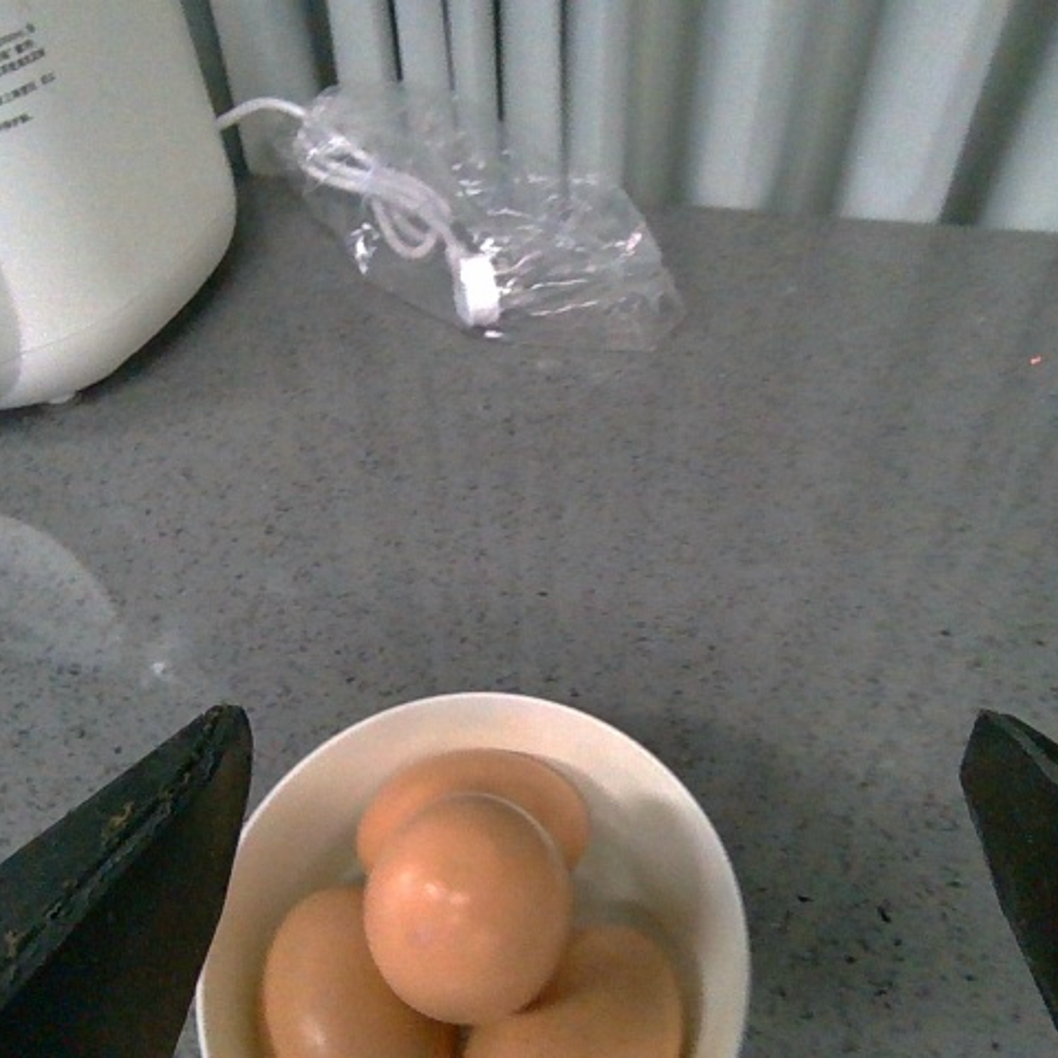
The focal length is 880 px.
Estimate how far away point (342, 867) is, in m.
0.221
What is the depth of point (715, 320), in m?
0.442
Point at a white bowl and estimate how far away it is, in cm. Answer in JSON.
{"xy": [657, 865], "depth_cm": 21.8}
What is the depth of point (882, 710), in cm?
28.3
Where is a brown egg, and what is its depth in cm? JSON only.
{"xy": [470, 882], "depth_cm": 16.5}
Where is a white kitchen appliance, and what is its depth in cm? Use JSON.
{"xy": [25, 181], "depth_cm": 31.5}
